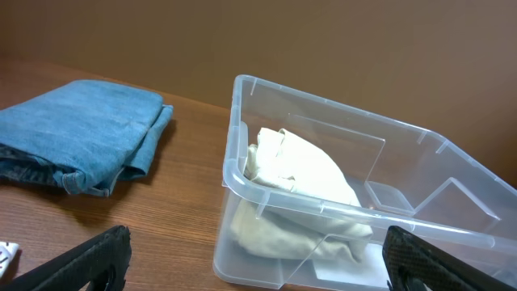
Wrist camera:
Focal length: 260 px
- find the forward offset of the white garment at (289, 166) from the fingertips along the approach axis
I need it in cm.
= 21.8
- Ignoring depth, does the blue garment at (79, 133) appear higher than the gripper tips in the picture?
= yes
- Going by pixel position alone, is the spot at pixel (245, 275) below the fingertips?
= yes
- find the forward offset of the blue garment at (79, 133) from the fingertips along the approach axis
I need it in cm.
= 21.1
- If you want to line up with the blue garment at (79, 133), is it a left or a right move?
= left
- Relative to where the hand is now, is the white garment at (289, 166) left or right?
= right
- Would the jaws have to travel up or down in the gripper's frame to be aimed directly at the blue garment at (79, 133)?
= down
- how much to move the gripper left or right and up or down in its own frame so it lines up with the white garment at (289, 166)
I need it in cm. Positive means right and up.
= 3.8, -9.8
